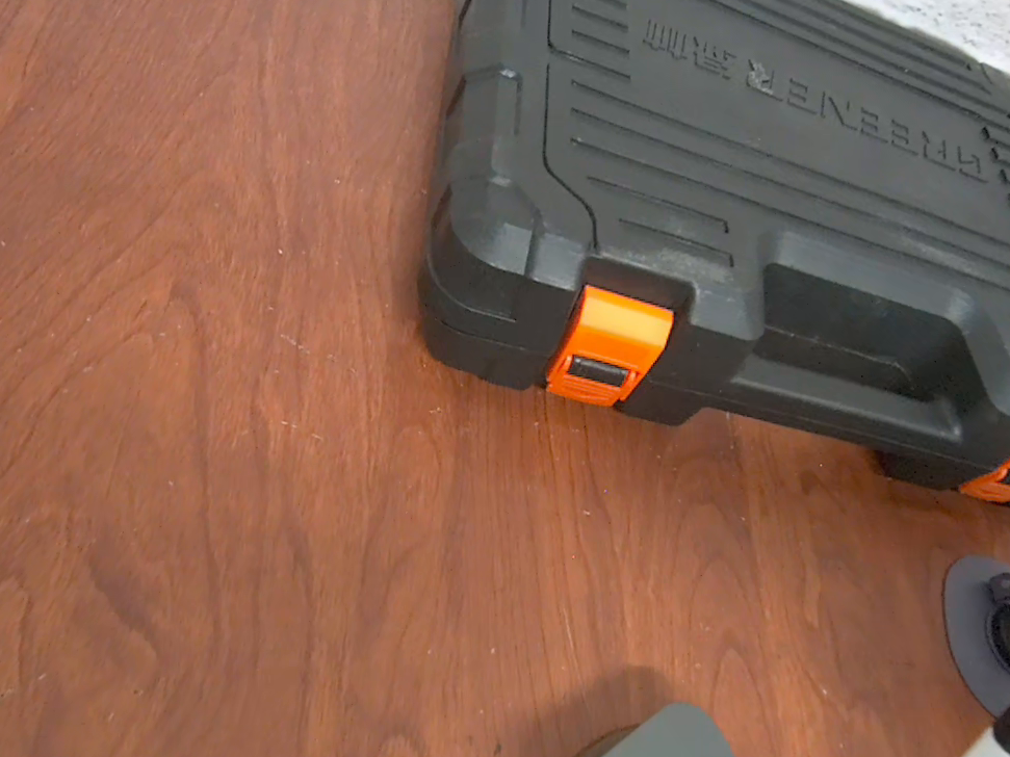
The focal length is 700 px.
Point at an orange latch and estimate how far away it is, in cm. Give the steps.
Pixel: (615, 339)
Endpoints: (569, 332), (650, 368)
Size in pixels = √((650 − 569)² + (368 − 332)²) = 89 px
Actual size ≈ 3.6 cm
Distance from the camera = focal length × actual size / size in pixels = 700 × 3.6 / 89 = 28.3 cm
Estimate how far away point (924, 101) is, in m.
0.396
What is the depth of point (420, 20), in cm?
40.4
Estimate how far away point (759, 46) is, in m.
0.359
